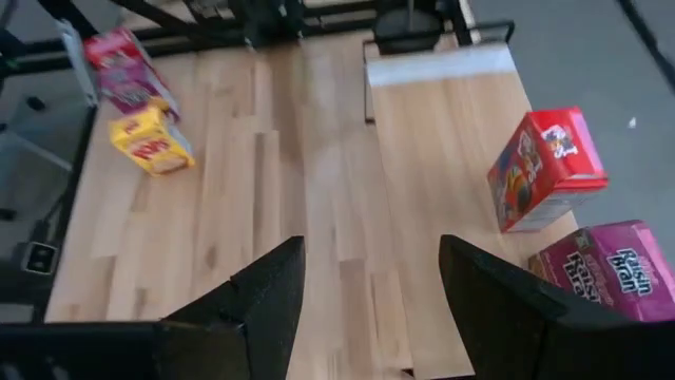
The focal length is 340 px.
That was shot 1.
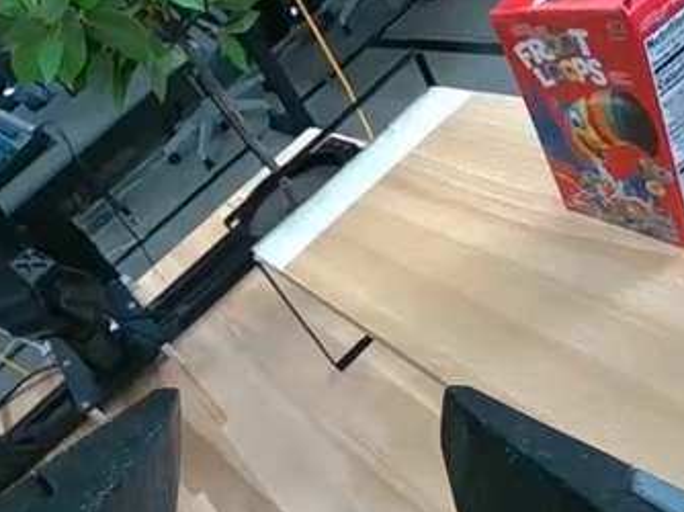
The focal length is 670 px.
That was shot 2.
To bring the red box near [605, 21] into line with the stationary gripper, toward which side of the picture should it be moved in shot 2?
left

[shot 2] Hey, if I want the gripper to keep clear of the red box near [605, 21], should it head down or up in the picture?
down

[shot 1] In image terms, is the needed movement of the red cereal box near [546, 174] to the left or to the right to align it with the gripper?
left

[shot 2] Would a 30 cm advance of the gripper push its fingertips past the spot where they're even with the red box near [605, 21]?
yes

